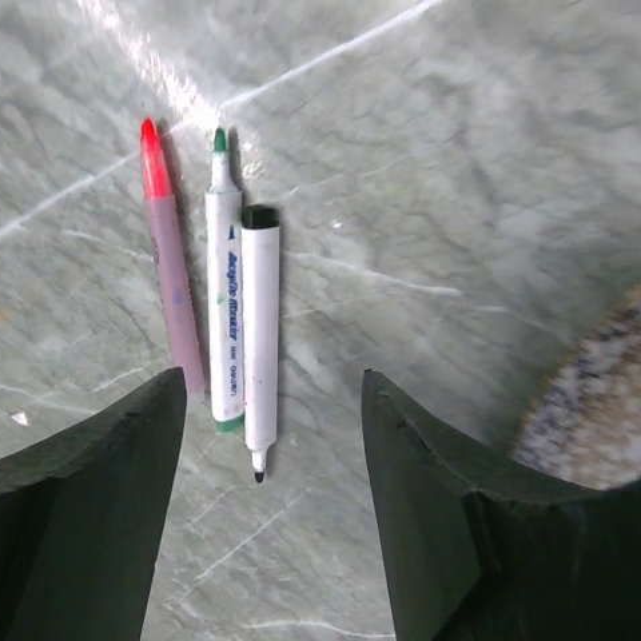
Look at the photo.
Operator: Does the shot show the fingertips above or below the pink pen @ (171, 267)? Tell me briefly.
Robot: The fingertips appear below the pink pen @ (171, 267) in the shot.
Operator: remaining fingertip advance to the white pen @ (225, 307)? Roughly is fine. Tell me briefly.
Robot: Looks like 4 cm.
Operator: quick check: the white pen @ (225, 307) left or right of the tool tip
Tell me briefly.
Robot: I'd say left.
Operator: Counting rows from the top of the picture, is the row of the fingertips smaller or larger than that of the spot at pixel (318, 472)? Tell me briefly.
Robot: The row number is smaller for the fingertips.
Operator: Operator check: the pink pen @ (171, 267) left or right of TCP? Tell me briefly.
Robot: Easy: left.
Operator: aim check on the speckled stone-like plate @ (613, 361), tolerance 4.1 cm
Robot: No.
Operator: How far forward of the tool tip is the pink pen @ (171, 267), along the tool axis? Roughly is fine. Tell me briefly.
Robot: 5 cm forward.
